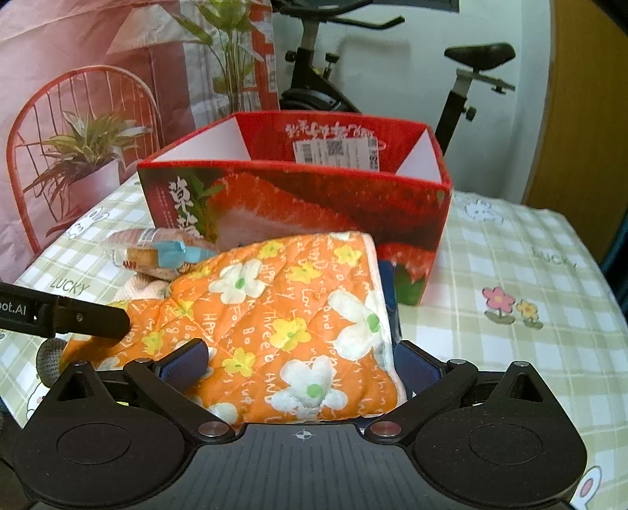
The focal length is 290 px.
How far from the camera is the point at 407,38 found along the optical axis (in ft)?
2.814

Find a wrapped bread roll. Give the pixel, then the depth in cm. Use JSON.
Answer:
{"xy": [157, 251], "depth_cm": 21.9}

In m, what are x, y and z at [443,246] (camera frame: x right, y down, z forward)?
(0.181, -0.035, 0.338)

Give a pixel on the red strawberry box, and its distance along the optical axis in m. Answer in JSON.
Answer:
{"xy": [314, 211], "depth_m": 0.235}

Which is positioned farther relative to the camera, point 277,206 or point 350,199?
point 277,206

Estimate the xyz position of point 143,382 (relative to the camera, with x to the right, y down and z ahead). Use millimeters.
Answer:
(-45, 31, 72)

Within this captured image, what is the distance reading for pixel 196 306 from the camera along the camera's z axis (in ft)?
0.527

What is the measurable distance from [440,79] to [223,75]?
85.5 cm

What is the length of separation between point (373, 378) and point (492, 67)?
0.959 m

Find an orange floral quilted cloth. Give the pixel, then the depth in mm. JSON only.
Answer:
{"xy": [282, 309], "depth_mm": 148}

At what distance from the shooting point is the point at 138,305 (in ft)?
0.578

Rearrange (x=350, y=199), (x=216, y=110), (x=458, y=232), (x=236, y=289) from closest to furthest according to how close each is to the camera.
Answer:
(x=236, y=289) → (x=350, y=199) → (x=458, y=232) → (x=216, y=110)

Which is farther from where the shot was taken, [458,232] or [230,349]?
[458,232]

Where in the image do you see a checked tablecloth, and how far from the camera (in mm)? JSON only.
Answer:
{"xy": [510, 275], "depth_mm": 292}

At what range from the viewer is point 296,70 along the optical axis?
3.084 ft

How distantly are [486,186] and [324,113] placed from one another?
1076 millimetres

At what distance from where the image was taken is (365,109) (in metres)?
1.160

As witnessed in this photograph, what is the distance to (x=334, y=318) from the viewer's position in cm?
14.0

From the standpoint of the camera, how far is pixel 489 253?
0.324 meters

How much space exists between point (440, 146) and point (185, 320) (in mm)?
998

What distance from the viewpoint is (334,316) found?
140mm

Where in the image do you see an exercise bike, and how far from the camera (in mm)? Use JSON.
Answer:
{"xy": [471, 78], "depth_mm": 652}
